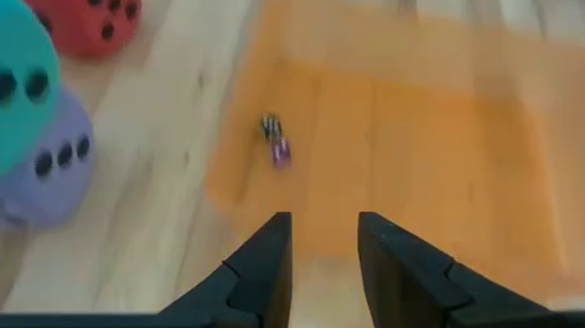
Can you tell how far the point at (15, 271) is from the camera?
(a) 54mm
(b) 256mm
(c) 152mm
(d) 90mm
(b) 256mm
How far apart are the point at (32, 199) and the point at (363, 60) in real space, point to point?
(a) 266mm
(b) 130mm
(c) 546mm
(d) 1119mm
(a) 266mm
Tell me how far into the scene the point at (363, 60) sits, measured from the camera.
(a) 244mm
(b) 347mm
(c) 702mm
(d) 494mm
(b) 347mm
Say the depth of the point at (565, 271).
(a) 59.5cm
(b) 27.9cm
(b) 27.9cm
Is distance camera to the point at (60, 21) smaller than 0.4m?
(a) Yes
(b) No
(a) Yes
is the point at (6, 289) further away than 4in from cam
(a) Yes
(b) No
(a) Yes
